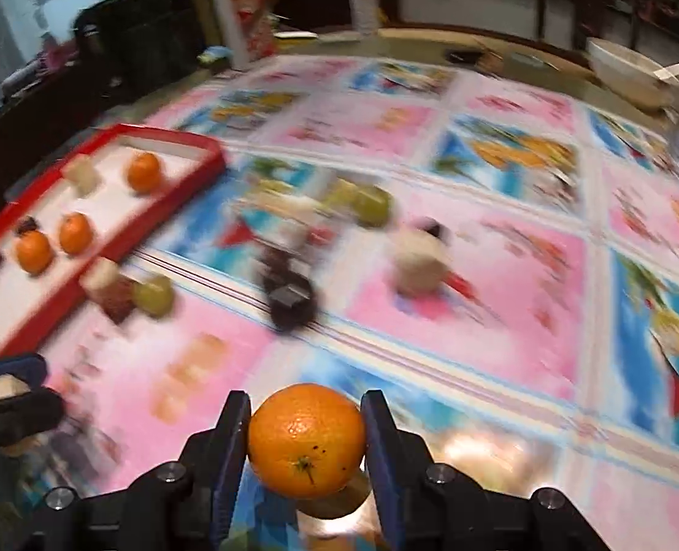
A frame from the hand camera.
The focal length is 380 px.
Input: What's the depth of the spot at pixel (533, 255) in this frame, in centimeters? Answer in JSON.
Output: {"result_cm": 21.3}
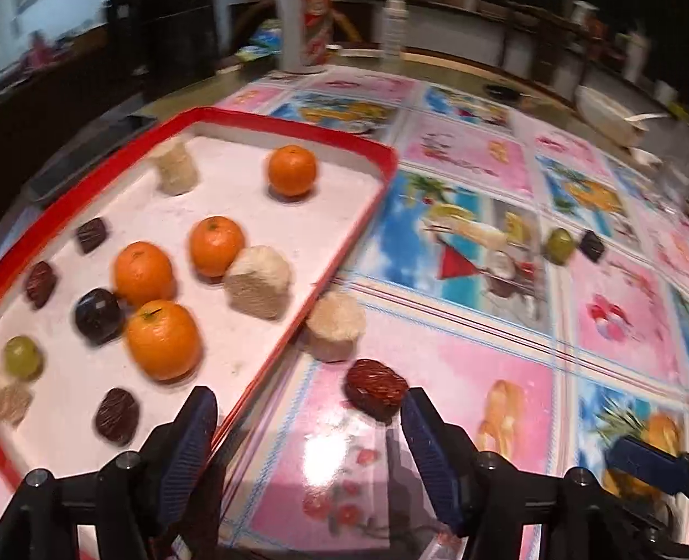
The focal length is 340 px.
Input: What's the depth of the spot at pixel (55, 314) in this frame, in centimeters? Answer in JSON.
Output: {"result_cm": 15.4}
